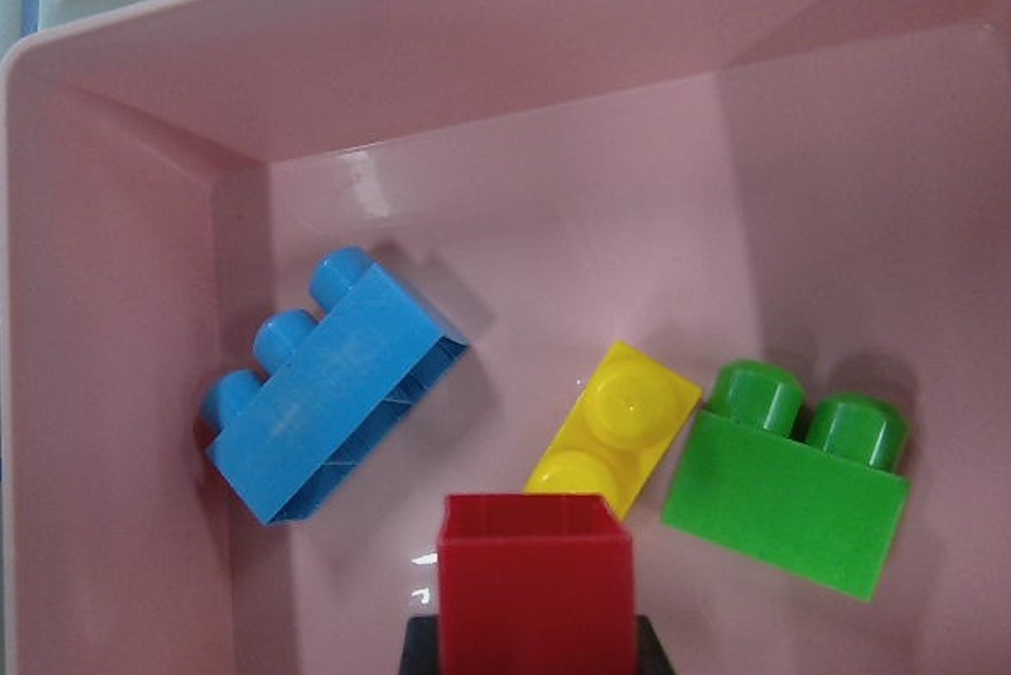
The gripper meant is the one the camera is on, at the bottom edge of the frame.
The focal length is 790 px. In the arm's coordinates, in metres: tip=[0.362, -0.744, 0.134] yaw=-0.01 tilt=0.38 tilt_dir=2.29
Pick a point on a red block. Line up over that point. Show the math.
Red block: pixel (537, 566)
Spot straight below the gripper: (528, 666)
Error right in the picture: about 0.008 m
Error up in the picture: about 0.021 m
Picture right, in the arm's axes = (cos(yaw), sin(yaw)) = (cos(-0.01), sin(-0.01)) = (1.000, -0.010)
Picture up, in the arm's axes = (-sin(yaw), cos(yaw)) = (0.010, 1.000)
Move = error right * picture right + error up * picture up = 0.008 * (1.000, -0.010) + 0.021 * (0.010, 1.000) = (0.008, 0.021) m
Target = tip + move = (0.362, -0.744) + (0.008, 0.021) = (0.370, -0.723) m
Distance to move = sqrt(0.008^2 + 0.021^2) = 0.022 m
Lined up to begin with (within 0.02 m)? 0.022 >= 0.02, so no
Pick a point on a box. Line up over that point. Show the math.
Box: pixel (707, 168)
Spot straight below the gripper: (528, 666)
Error right in the picture: about 0.047 m
Error up in the picture: about 0.148 m
Picture right, in the arm's axes = (cos(yaw), sin(yaw)) = (cos(-0.01), sin(-0.01)) = (1.000, -0.010)
Picture up, in the arm's axes = (-sin(yaw), cos(yaw)) = (0.010, 1.000)
Move = error right * picture right + error up * picture up = 0.047 * (1.000, -0.010) + 0.148 * (0.010, 1.000) = (0.048, 0.148) m
Target = tip + move = (0.362, -0.744) + (0.048, 0.148) = (0.410, -0.596) m
Distance to move = sqrt(0.048^2 + 0.148^2) = 0.156 m
Lined up to begin with (within 0.02 m)? 0.156 >= 0.02, so no
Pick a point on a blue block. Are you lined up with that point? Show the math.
Blue block: pixel (350, 373)
Spot straight below the gripper: (528, 666)
Error right in the picture: about -0.077 m
Error up in the picture: about 0.080 m
Picture right, in the arm's axes = (cos(yaw), sin(yaw)) = (cos(-0.01), sin(-0.01)) = (1.000, -0.010)
Picture up, in the arm's axes = (-sin(yaw), cos(yaw)) = (0.010, 1.000)
Move = error right * picture right + error up * picture up = -0.077 * (1.000, -0.010) + 0.080 * (0.010, 1.000) = (-0.076, 0.081) m
Target = tip + move = (0.362, -0.744) + (-0.076, 0.081) = (0.286, -0.663) m
Distance to move = sqrt((-0.076)^2 + 0.081^2) = 0.111 m
Lined up (within 0.02 m)? 0.111 >= 0.02, so no
